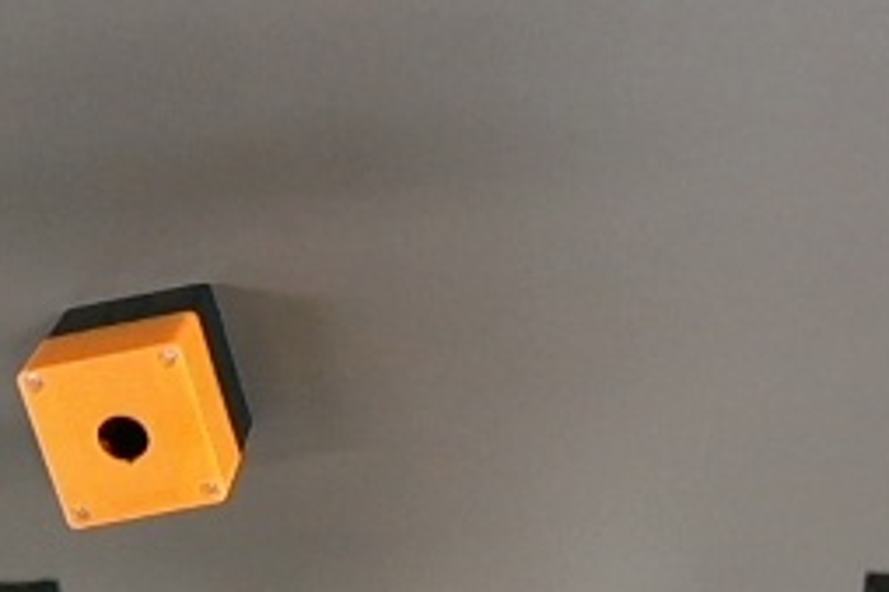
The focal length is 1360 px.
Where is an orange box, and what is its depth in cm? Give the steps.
Location: (131, 390)
Endpoints: (104, 304), (167, 512)
Size in the image = √((167 − 104)² + (512 − 304)²) = 217 px
Actual size ≈ 9.8 cm
Depth = focal length × actual size / size in the image = 1360 × 9.8 / 217 = 61.4 cm
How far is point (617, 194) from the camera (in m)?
0.610
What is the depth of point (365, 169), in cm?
60.5
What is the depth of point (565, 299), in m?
0.624
